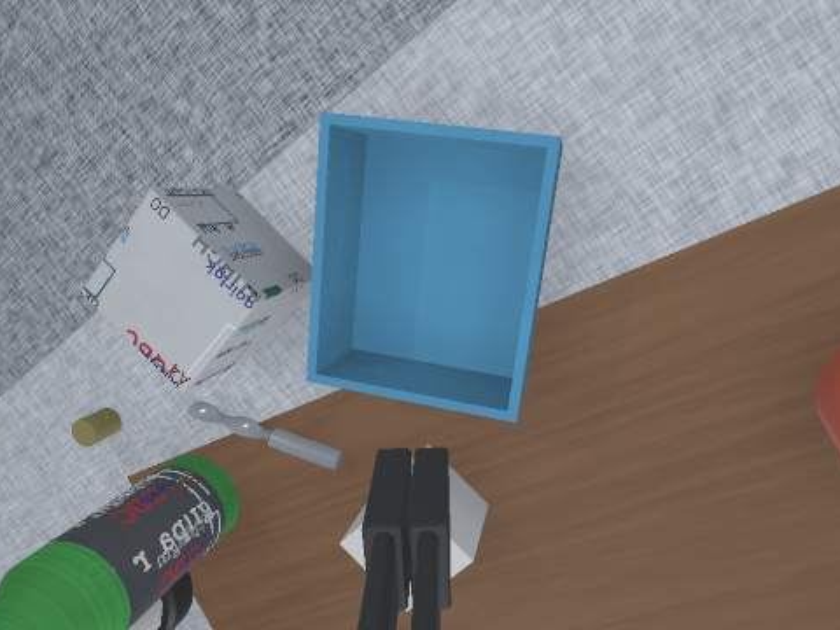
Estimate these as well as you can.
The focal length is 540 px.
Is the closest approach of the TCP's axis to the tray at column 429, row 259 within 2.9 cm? yes
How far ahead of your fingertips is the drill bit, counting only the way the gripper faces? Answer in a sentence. Along the tool axis, the drill bit sits beyond the tool tip by 16.5 cm.
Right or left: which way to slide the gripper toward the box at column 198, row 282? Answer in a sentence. To grasp the box at column 198, row 282, the jaws have to slide left.
